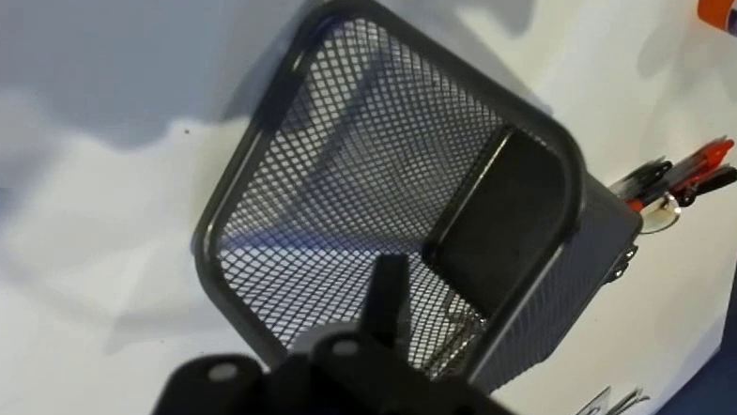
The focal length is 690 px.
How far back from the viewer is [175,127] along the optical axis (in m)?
0.193

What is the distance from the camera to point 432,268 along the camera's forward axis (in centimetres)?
28.8

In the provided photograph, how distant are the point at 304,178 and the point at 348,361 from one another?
116 millimetres

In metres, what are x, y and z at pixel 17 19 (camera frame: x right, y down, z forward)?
(-0.074, -0.040, 0.159)

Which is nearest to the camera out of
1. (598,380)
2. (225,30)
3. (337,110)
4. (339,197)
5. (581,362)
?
(225,30)

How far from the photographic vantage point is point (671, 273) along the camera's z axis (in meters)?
0.489

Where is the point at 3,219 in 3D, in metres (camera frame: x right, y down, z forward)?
(-0.089, 0.003, 0.184)

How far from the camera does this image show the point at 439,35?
0.736 ft

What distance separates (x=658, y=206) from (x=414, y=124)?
221 millimetres

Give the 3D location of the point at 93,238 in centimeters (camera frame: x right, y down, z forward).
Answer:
(-7.4, 0.8, 20.0)

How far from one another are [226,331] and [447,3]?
13.5cm

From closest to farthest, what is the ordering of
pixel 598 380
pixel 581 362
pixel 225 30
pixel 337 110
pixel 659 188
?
pixel 225 30, pixel 337 110, pixel 659 188, pixel 581 362, pixel 598 380

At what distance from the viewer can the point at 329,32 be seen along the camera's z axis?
197 millimetres

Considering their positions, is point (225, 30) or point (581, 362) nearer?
point (225, 30)

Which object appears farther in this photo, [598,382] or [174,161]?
[598,382]

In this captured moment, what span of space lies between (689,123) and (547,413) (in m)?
0.244

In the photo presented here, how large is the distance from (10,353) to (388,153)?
0.124 m

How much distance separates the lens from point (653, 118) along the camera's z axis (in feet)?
1.106

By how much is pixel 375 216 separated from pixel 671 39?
170 millimetres

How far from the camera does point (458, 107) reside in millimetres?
244

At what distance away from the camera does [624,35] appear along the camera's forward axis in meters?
0.283

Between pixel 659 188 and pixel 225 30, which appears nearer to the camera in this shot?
pixel 225 30

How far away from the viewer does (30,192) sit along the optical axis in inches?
7.21
